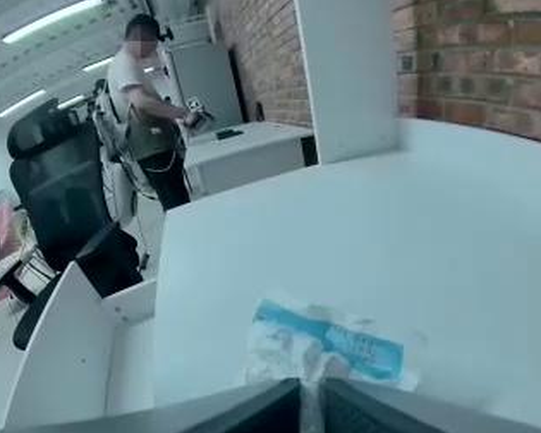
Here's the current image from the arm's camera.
Question: Is the spot at pixel [389, 170] nearer to the camera than the spot at pixel [466, 198], or the other way round?
Answer: The spot at pixel [466, 198].

Question: How far from the camera would you say the spot at pixel [284, 121] is?
Answer: Around 1664 millimeters.

Question: Who's farther from the camera here, the spot at pixel [117, 359] or the spot at pixel [356, 155]?
Answer: The spot at pixel [356, 155].

Question: Find out if the spot at pixel [354, 71] is farther than 1000 millimeters from the camera
Answer: No.

